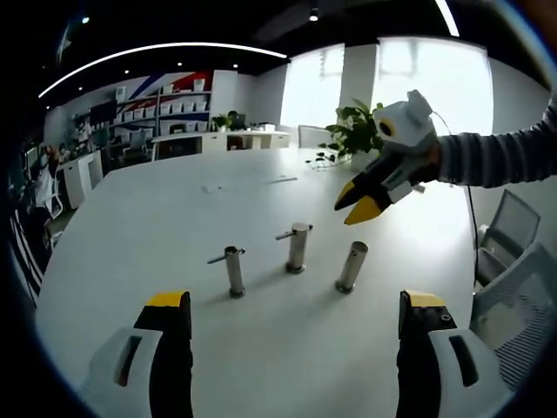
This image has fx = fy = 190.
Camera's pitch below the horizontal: 26°
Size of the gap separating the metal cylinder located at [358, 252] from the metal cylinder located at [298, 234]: 4.3 cm
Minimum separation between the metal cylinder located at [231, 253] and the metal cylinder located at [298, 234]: 5.9 cm
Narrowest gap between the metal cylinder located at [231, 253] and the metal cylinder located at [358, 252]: 10.9 cm
